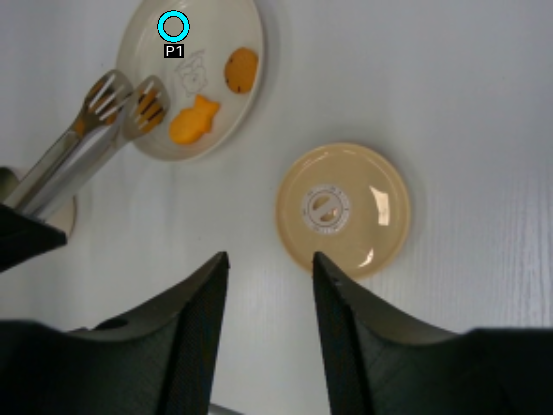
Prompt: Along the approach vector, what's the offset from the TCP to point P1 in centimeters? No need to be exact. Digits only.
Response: 32

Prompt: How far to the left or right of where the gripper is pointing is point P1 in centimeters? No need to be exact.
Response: left by 11

